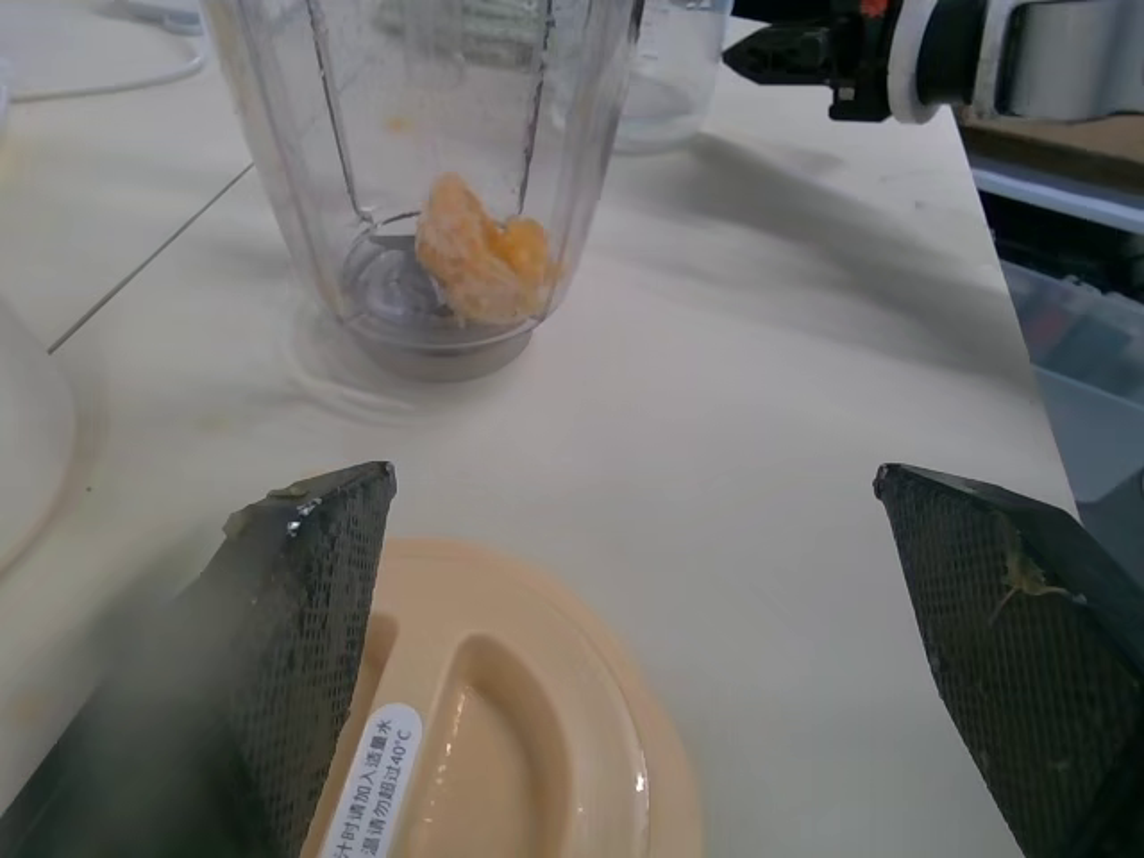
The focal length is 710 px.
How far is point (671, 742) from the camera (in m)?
0.164
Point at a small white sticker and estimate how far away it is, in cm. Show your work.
Pixel: (363, 826)
Opposite edges: (349, 775), (403, 794)
Span in the image = √((403 - 349)² + (794 - 775)²) = 57 px
Real span ≈ 1.2 cm
Distance = focal length · real span / span in the image = 710 · 1.2 / 57 = 14.9 cm
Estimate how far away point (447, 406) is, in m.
0.257
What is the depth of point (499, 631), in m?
0.172
